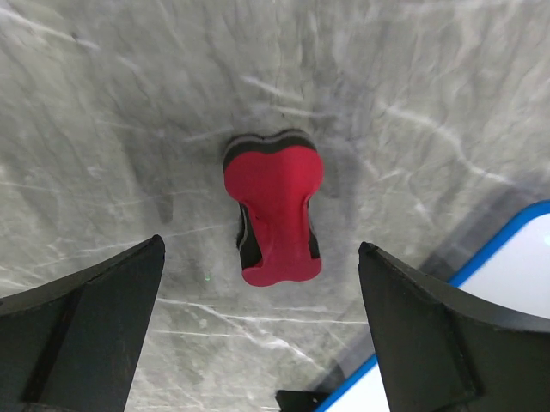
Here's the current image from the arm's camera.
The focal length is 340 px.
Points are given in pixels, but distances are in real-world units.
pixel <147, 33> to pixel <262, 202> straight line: 70 millimetres
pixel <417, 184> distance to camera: 162 millimetres
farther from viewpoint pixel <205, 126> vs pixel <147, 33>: pixel <205, 126>
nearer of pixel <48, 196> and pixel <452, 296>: pixel <452, 296>
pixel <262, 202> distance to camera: 131 millimetres
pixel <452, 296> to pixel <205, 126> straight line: 102 millimetres
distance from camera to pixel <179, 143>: 134 millimetres
